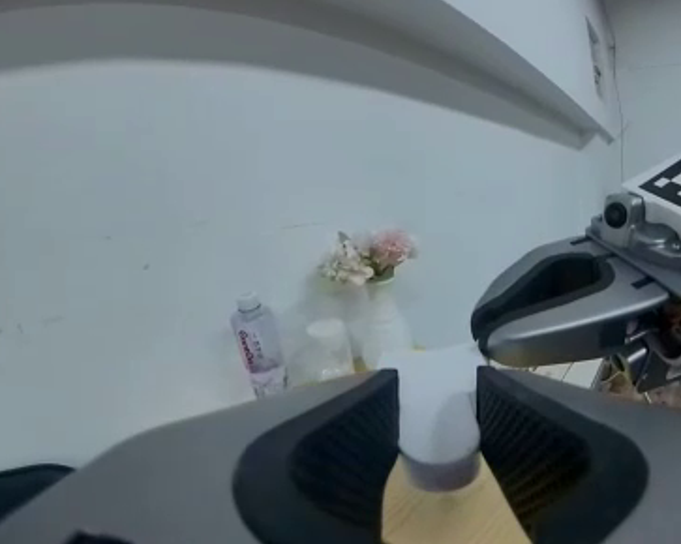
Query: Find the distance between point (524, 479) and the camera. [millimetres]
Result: 64 mm
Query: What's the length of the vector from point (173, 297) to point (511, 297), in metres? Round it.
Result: 0.46 m
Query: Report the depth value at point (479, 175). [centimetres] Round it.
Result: 76 cm
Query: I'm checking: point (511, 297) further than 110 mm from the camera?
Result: yes
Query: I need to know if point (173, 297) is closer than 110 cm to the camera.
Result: yes
